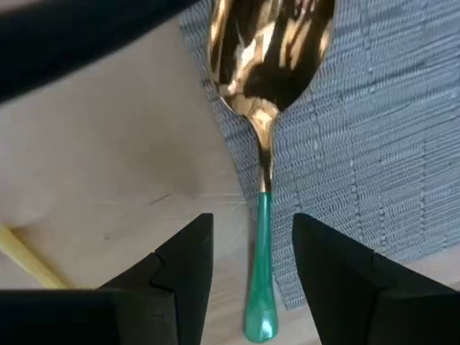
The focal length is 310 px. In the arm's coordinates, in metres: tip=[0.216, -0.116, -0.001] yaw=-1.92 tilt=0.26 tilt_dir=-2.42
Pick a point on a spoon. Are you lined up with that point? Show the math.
Spoon: pixel (264, 144)
Going straight down, the gripper lands at: (241, 200)
Offset right in the image ≈ 0.008 m
Offset up in the image ≈ 0.026 m
Image right, in the arm's axes = (cos(yaw), sin(yaw)) = (cos(-1.92), sin(-1.92)) = (-0.342, -0.940)
Image up, in the arm's axes = (-sin(yaw), cos(yaw)) = (0.940, -0.342)
Move = offset right × image right + offset up × image up = 0.008 × (-0.342, -0.940) + 0.026 × (0.940, -0.342) = (0.022, -0.016) m
Goal = tip + move = (0.216, -0.116) + (0.022, -0.016) = (0.238, -0.132) m
Length of the move = √(0.022² + (-0.016)²) = 0.027 m
Lined up (within 0.02 m)? 0.027 ≥ 0.02, so no
